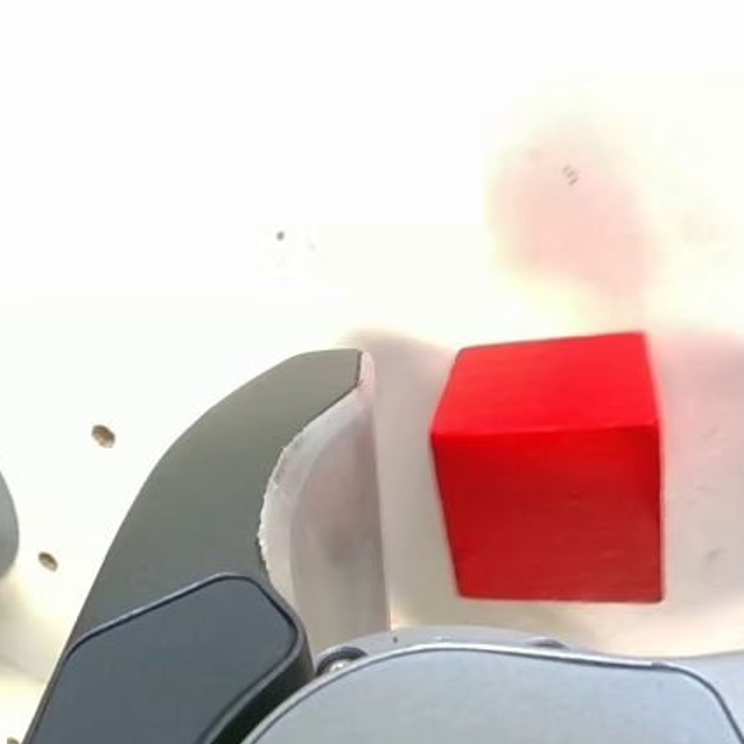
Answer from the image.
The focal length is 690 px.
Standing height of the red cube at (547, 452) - 42 millimetres
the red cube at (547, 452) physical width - 39 millimetres
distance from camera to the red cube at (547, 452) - 121 millimetres
